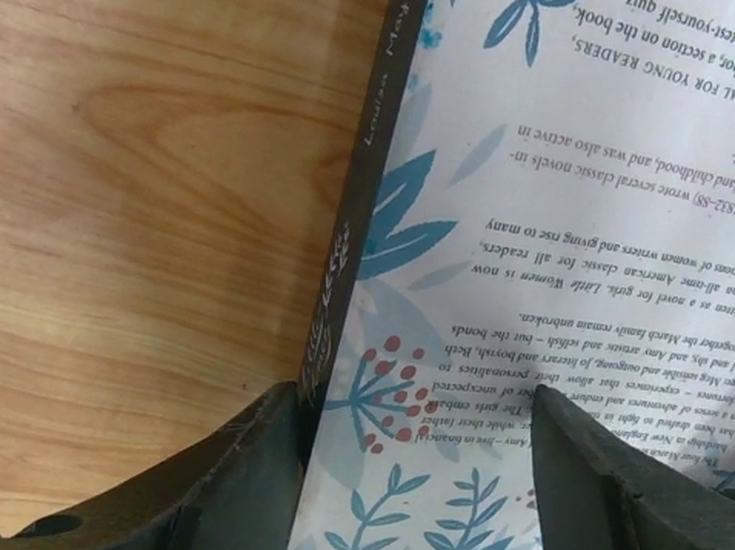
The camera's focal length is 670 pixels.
Depth reading at the floral notebook?
About 12.2 cm.

does the gripper need to shift right to line up with the floral notebook
(yes/no)
yes

